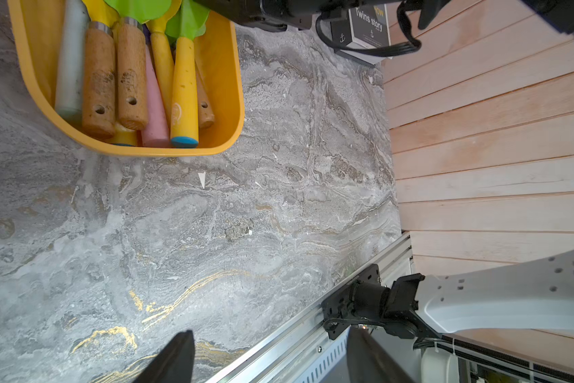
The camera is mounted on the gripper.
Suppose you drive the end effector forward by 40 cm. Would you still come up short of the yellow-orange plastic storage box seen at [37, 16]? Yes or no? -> no
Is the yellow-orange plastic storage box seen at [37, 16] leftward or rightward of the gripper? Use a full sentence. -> Measured against the claw, the yellow-orange plastic storage box seen at [37, 16] lies left.
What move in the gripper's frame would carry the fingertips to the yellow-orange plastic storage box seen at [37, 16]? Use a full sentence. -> Measured from the fingertips in the tool frame, the yellow-orange plastic storage box seen at [37, 16] lies 18.8 cm left, 13.5 cm up and 16.8 cm forward.
